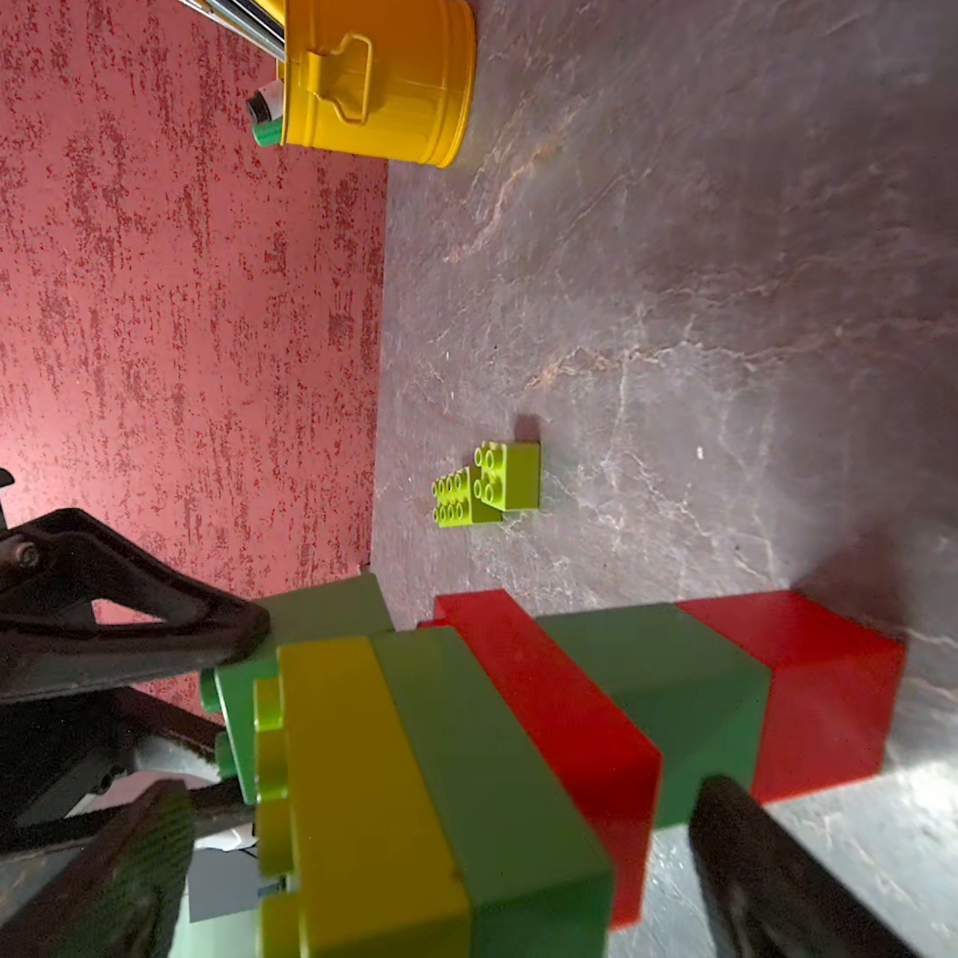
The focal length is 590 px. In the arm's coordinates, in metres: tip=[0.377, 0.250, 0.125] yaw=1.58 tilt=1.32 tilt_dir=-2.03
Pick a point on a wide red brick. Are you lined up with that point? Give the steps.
Wide red brick: at (547, 698)
Spot straight below the gripper: (940, 741)
Error right in the picture ≈ -0.006 m
Error up in the picture ≈ 0.014 m
Picture right, in the arm's axes = (cos(yaw), sin(yaw)) = (cos(1.58), sin(1.58)) = (-0.009, 1.000)
Picture up, in the arm's axes = (-sin(yaw), cos(yaw)) = (-1.000, -0.009)
Move = error right × picture right + error up × picture up = -0.006 × (-0.009, 1.000) + 0.014 × (-1.000, -0.009) = (-0.014, -0.006) m
Target = tip + move = (0.377, 0.250) + (-0.014, -0.006) = (0.363, 0.244) m
Distance to move = √((-0.014)² + (-0.006)²) = 0.015 m
Lined up (within 0.02 m)? 0.015 < 0.02, so yes
